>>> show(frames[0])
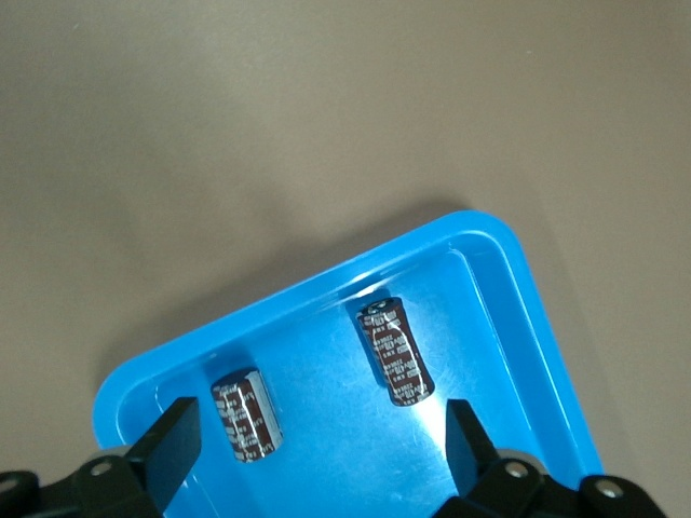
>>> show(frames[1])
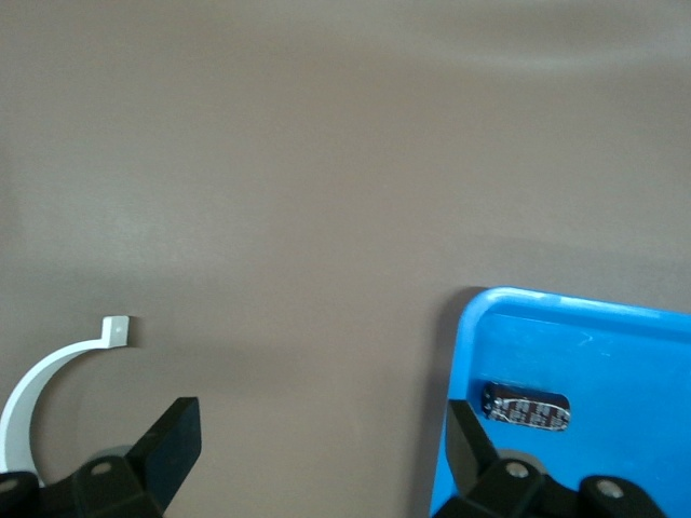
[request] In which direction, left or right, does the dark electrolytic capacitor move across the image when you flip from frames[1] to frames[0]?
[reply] Left.
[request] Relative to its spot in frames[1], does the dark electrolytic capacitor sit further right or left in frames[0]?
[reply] Left.
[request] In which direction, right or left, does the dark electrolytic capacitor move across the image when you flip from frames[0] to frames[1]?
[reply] Right.
